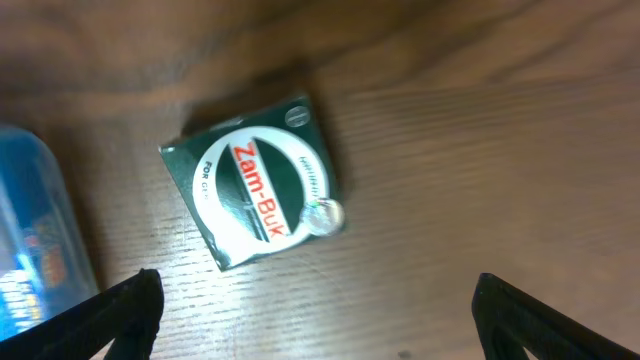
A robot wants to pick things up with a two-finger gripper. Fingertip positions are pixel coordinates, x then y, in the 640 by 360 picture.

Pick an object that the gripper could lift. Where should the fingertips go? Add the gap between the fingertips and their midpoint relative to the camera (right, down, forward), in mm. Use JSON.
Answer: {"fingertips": [[181, 208], [348, 146]], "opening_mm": 86, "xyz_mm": [-26, 0, 157]}

